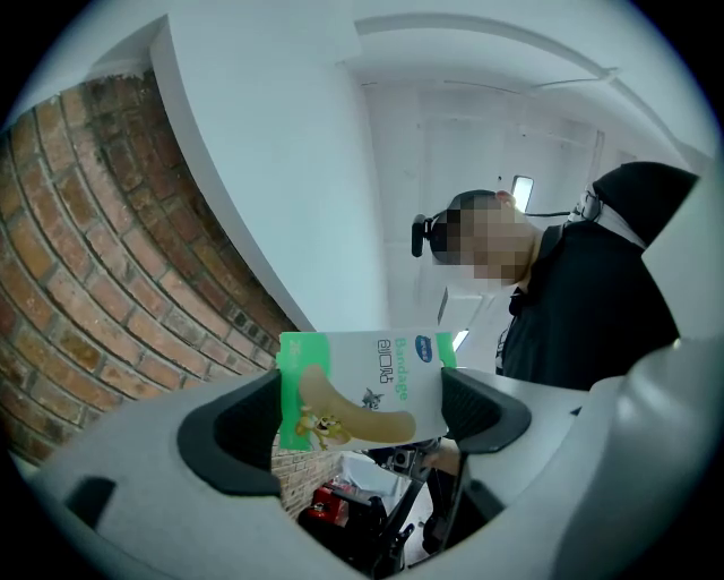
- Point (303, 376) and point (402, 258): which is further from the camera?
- Farther: point (402, 258)
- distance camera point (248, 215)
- 0.33 m.
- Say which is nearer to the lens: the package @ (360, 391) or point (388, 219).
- It looks like the package @ (360, 391) is nearer.
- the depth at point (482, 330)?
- Depth: 3.32 m.
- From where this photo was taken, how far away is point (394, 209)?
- That's 1.97 m.
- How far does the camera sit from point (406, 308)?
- Depth: 3.40 m.
